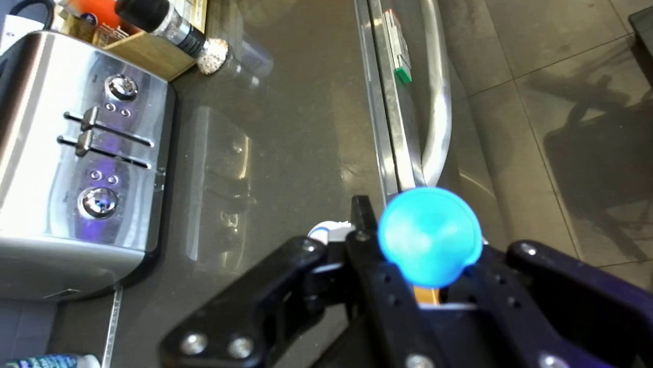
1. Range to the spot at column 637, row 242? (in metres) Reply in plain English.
It's about 0.913 m away.
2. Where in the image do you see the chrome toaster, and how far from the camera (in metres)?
column 66, row 168, 0.421 m
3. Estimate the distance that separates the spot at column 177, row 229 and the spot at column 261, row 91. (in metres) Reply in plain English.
Approximately 0.213 m.
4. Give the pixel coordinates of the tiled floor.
column 531, row 117
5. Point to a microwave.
I can't see the microwave here.
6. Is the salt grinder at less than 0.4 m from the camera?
No
